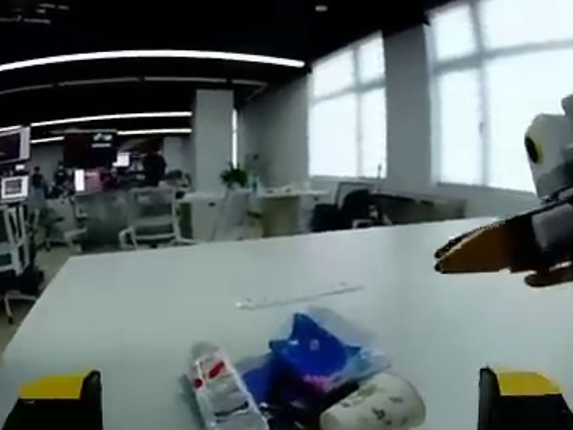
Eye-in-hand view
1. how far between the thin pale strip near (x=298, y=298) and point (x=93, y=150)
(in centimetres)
322.9 centimetres
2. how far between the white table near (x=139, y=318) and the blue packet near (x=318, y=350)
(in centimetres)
35.7 centimetres
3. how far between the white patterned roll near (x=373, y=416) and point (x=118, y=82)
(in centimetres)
599.7 centimetres
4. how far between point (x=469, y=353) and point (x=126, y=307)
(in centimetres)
62.8 centimetres
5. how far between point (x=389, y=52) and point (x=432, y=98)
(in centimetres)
82.4 centimetres
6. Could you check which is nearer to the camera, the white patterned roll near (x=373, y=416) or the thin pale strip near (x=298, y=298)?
The white patterned roll
